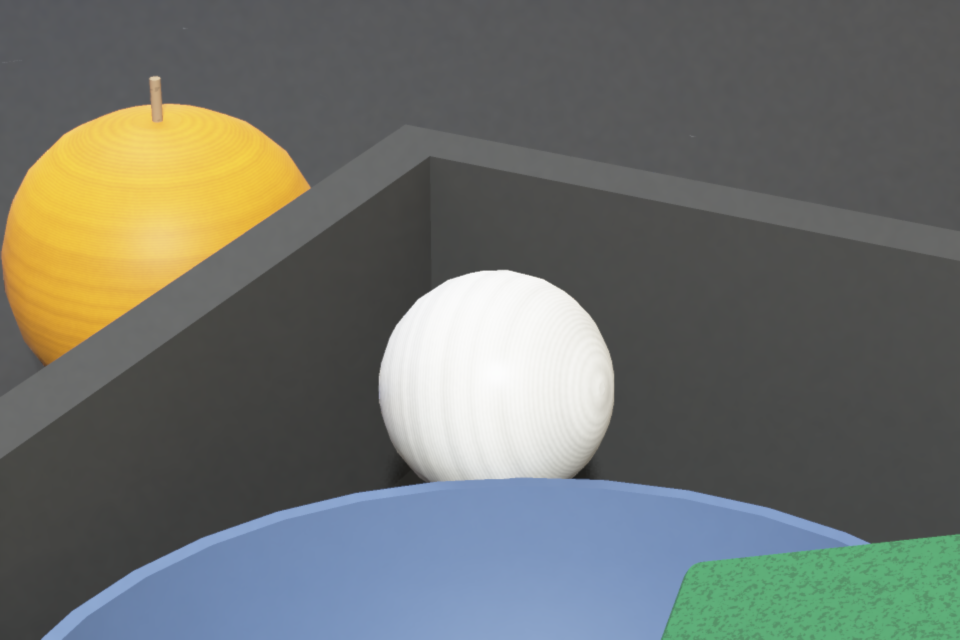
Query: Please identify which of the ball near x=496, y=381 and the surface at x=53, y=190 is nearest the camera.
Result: the ball near x=496, y=381
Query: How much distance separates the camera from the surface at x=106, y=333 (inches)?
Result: 18.3 inches
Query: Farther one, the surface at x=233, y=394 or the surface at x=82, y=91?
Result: the surface at x=82, y=91
